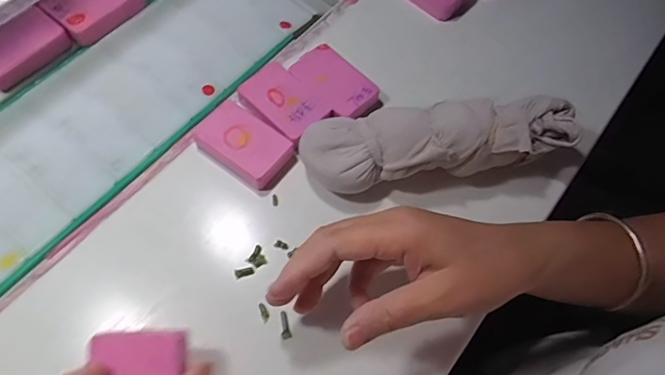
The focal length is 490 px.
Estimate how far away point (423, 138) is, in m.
0.35
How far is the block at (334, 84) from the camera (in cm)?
41.3
